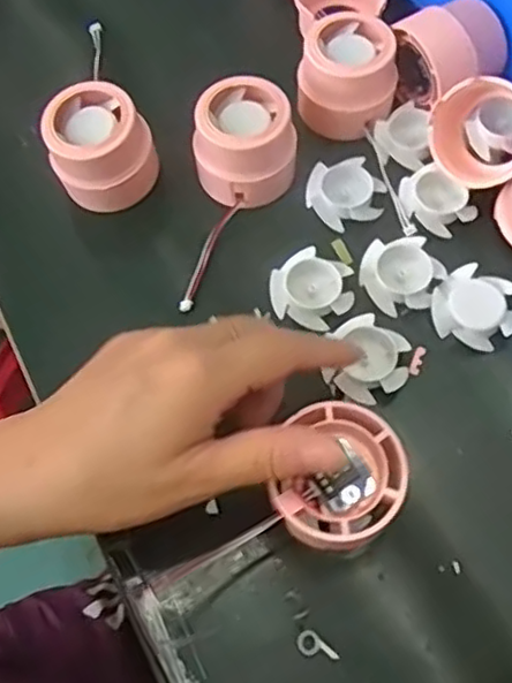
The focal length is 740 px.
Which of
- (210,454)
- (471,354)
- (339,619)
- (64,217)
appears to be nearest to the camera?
(210,454)

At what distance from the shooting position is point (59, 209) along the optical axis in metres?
0.460

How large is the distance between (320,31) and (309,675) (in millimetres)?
308

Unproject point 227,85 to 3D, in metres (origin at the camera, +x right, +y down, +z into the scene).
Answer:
(-0.015, -0.132, 0.371)

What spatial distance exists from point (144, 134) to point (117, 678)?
306mm

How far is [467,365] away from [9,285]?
0.984 feet

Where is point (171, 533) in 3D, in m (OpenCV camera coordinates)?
(-0.038, 0.084, 0.335)

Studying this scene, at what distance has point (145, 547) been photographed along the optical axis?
1.091 feet

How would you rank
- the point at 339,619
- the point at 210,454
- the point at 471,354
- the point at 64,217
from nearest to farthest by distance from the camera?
the point at 210,454 < the point at 339,619 < the point at 471,354 < the point at 64,217

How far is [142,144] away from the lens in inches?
14.69

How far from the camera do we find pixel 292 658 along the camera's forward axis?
1.016 feet

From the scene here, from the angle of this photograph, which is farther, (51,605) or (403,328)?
(51,605)

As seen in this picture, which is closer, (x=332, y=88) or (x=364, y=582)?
(x=364, y=582)

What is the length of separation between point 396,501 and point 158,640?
0.374 feet

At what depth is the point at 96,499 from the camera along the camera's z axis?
263mm

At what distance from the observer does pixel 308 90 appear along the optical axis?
0.402 metres

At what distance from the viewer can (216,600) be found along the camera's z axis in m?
0.318

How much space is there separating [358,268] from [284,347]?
10.3cm

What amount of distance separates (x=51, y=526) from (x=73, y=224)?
9.96 inches

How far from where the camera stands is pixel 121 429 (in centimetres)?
26.5

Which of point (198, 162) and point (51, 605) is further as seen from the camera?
point (51, 605)

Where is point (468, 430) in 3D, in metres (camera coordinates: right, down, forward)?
(0.097, 0.040, 0.345)

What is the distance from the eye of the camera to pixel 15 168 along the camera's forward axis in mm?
429
